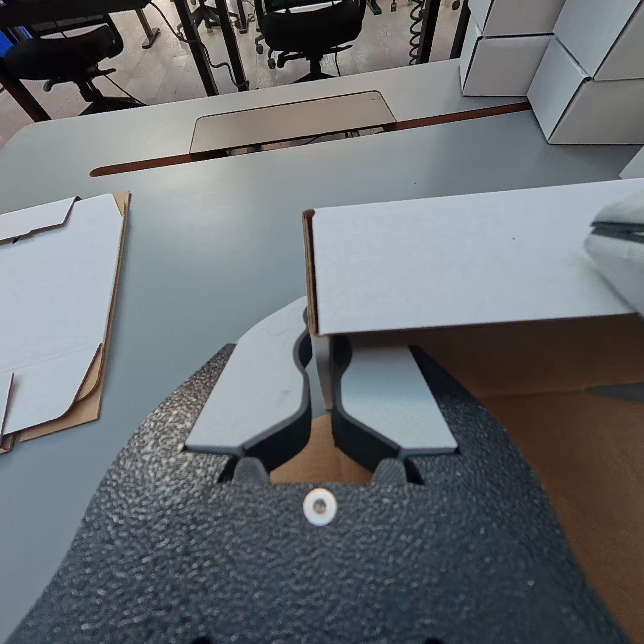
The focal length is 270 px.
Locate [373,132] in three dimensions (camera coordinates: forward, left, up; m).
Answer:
(0.324, -0.062, 0.228)

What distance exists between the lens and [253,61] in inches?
95.77

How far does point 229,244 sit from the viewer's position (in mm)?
243

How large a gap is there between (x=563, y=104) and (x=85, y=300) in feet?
1.521

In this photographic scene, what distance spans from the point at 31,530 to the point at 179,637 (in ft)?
0.607

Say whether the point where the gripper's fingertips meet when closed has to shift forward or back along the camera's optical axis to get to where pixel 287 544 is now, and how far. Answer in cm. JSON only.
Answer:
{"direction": "back", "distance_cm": 9.9}

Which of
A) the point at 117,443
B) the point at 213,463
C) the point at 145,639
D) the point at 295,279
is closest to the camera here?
the point at 145,639

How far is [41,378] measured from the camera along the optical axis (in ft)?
0.598

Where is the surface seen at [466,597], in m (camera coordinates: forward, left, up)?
(0.039, -0.021, -0.040)

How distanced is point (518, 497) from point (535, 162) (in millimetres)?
337

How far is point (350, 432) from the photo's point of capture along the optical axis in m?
0.070

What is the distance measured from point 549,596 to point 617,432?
16.4 centimetres

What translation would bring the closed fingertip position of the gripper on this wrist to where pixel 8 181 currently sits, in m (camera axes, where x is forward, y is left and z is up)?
(0.184, 0.379, 0.159)

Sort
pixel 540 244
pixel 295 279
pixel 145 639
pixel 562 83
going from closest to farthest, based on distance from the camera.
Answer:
pixel 145 639 → pixel 540 244 → pixel 295 279 → pixel 562 83

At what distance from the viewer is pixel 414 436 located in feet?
0.214

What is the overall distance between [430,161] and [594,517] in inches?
11.95

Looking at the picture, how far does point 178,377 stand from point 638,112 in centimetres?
45.1

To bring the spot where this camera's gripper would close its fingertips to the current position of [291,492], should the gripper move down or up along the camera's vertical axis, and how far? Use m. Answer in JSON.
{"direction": "down", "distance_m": 0.043}

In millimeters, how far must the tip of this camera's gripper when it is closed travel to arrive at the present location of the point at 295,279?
80

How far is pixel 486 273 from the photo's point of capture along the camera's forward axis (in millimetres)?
81

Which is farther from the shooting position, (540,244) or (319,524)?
(540,244)

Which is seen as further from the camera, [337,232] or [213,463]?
[337,232]

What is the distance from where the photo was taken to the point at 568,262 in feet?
0.265

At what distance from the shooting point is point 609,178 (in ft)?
0.813

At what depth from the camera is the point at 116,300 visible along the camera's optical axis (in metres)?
0.220

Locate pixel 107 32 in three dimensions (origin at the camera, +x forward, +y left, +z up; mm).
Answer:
(1523, 1209, 1634)

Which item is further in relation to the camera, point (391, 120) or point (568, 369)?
point (391, 120)
